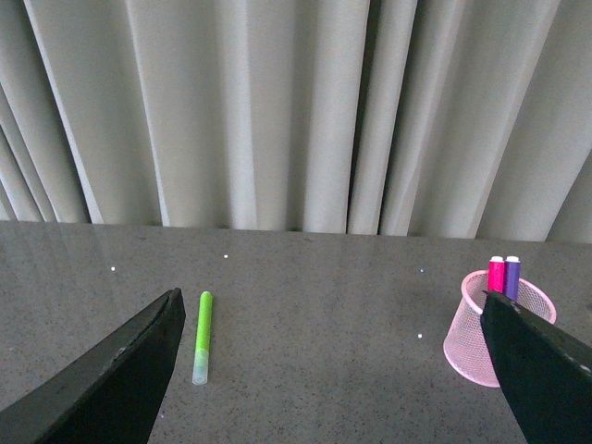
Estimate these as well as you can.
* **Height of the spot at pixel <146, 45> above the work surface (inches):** 11.7
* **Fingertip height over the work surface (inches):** 10.9
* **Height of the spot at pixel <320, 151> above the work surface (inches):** 6.0
